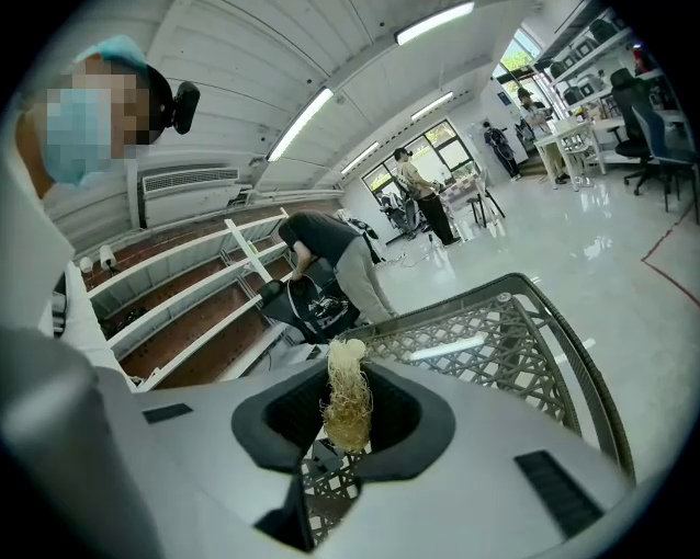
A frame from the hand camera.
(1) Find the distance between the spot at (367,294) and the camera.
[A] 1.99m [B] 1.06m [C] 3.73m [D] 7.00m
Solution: B
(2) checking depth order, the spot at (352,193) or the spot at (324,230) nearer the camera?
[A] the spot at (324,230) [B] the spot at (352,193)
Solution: A
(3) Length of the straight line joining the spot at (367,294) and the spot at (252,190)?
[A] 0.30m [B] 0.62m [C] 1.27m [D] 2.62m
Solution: D
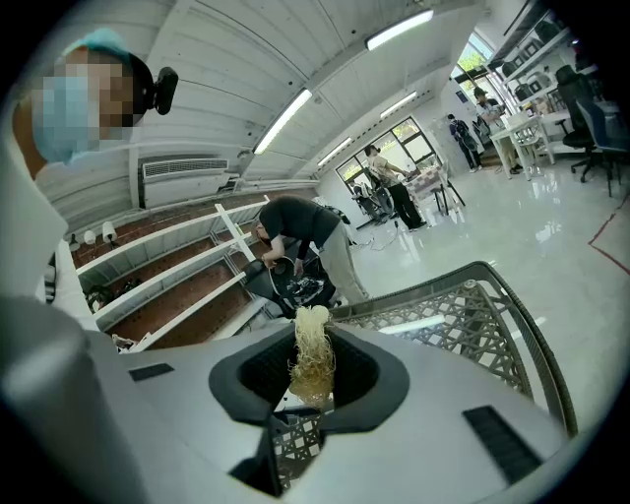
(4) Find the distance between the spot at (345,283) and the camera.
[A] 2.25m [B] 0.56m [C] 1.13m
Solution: C
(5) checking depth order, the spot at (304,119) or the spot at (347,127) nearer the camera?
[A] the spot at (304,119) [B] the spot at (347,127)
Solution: A
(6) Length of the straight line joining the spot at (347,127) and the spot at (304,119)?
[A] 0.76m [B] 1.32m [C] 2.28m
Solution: B
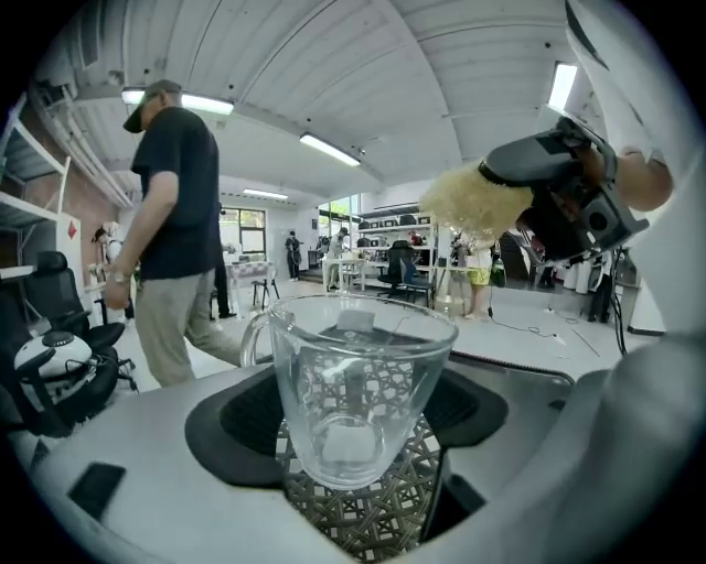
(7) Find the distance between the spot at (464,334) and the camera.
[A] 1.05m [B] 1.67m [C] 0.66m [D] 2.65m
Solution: B
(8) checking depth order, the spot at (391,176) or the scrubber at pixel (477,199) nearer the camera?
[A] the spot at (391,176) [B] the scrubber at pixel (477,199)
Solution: B
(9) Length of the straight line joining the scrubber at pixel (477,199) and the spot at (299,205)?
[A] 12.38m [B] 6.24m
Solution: B
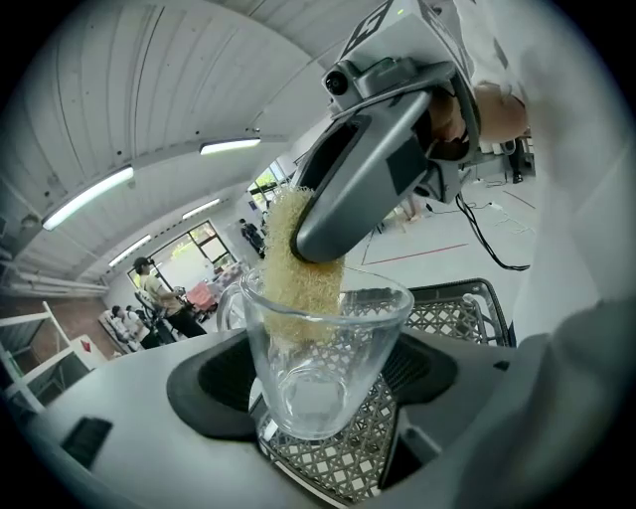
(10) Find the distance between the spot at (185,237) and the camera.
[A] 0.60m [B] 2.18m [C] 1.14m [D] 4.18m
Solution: D
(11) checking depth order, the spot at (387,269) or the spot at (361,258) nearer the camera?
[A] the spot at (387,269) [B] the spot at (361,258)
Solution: A
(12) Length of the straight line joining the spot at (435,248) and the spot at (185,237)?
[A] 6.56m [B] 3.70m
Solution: A
